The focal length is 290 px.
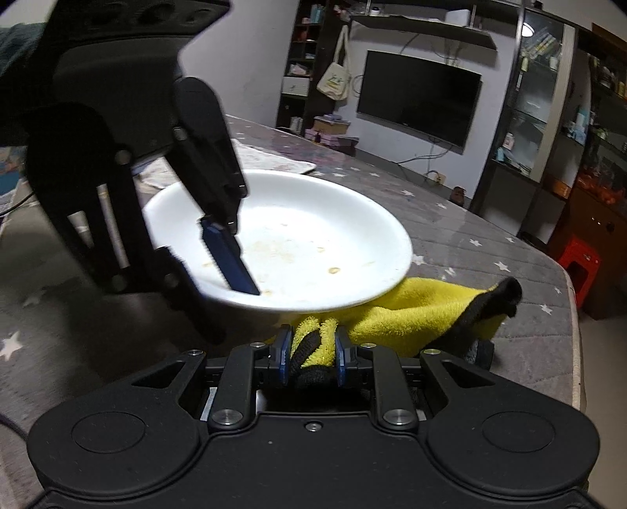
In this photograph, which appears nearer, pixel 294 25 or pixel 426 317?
pixel 426 317

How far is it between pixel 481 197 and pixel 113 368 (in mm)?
2026

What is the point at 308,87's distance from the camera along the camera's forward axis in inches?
88.19

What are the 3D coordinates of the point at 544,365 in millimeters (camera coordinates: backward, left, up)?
(-175, -193, -88)

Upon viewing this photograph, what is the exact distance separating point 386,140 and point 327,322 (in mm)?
2472

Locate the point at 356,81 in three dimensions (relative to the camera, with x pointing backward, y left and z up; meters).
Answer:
(-2.239, -0.381, 1.581)

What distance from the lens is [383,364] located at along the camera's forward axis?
83mm

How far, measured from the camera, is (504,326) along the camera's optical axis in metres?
0.212

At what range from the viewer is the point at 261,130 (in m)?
0.703

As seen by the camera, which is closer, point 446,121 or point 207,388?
point 207,388

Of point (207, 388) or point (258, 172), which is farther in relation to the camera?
point (258, 172)

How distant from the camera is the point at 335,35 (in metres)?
2.038

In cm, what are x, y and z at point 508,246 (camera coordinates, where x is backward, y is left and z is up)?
(-37.4, -29.7, 2.0)

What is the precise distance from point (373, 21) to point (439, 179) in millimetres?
1452

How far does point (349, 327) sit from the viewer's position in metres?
0.148

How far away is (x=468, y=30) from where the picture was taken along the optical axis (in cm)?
128.1

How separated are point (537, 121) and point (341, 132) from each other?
167.9cm

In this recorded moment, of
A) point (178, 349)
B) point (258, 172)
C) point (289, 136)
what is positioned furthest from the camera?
point (289, 136)

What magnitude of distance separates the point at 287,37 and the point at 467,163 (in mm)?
1946

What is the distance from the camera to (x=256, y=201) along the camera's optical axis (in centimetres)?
29.3

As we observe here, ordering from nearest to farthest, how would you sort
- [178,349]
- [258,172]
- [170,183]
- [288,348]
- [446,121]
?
[288,348] < [178,349] < [258,172] < [170,183] < [446,121]

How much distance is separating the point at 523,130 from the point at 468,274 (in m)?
1.742

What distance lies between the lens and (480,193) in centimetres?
161.9
